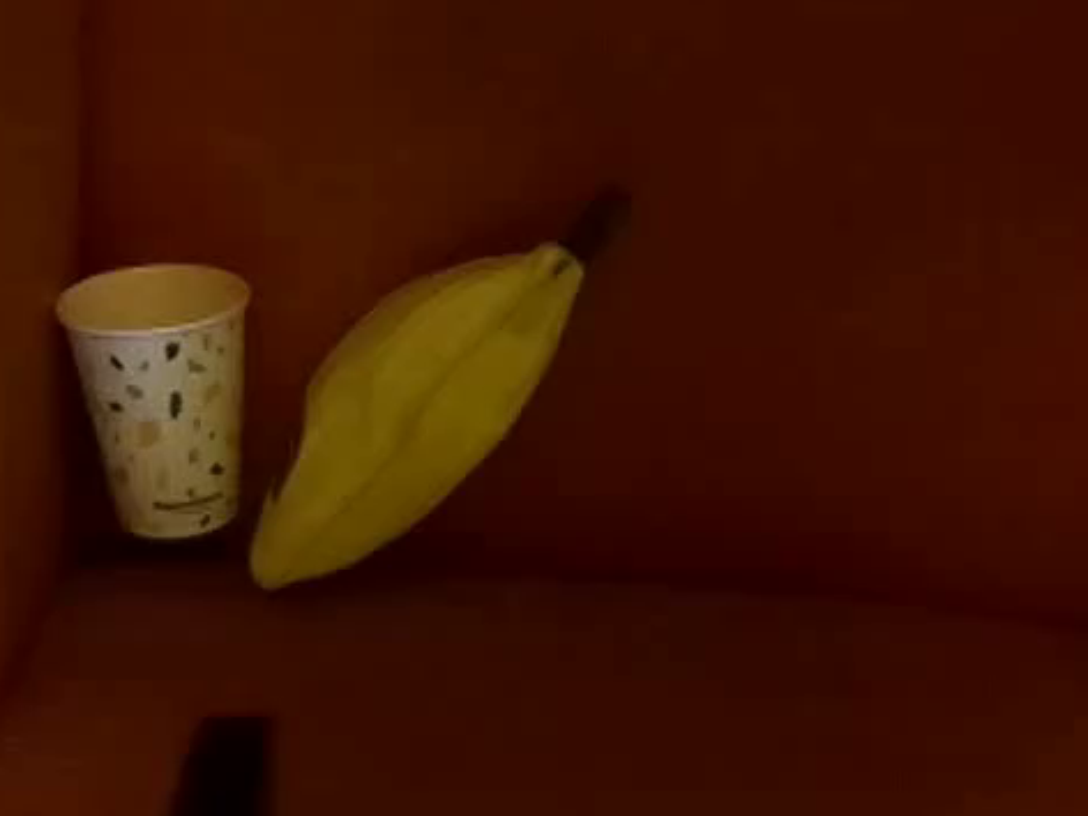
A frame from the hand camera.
What does the speckled paper cup measure across?
[A] 13 cm
[B] 47 cm
[C] 25 cm
[D] 7 cm
Answer:
D
What is the longest measurement of the speckled paper cup?
[A] 13 cm
[B] 46 cm
[C] 7 cm
[D] 24 cm
Answer:
A
Tell me how far it is between the speckled paper cup seen at (167,411) and the banana-shaped case seen at (418,418).
[A] 30 cm
[B] 11 cm
[C] 19 cm
[D] 48 cm
Answer:
B
